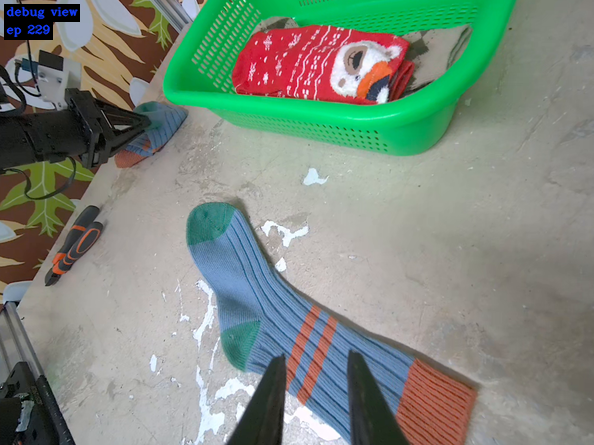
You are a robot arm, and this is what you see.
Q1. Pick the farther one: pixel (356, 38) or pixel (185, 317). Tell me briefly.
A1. Pixel (185, 317) is the more distant one.

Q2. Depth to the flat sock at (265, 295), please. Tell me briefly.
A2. 267 millimetres, roughly.

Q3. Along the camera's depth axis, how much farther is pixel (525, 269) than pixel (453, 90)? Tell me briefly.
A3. About 28 millimetres further away.

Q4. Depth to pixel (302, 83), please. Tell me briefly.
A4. The camera is 268 millimetres from pixel (302, 83).

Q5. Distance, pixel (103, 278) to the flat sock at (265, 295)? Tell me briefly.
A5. Approximately 325 millimetres.

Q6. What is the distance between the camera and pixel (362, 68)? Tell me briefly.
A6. Somewhere near 230 millimetres.

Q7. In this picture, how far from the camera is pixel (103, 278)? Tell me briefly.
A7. About 441 millimetres from the camera.

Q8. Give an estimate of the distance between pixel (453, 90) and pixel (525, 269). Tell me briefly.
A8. About 124 millimetres apart.

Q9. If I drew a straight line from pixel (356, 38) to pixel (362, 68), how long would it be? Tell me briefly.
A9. Approximately 43 millimetres.

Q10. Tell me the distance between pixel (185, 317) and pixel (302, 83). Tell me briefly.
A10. I get 277 millimetres.

